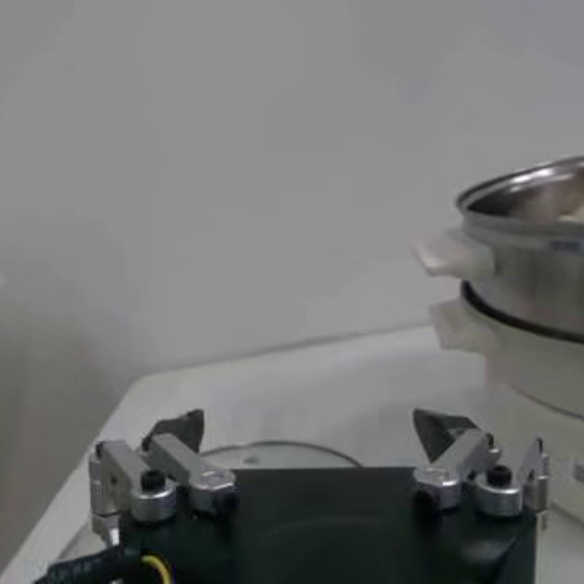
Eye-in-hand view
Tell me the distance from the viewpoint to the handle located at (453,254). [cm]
Close to 36.4 cm.

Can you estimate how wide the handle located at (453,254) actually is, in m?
I'd say 0.054 m.

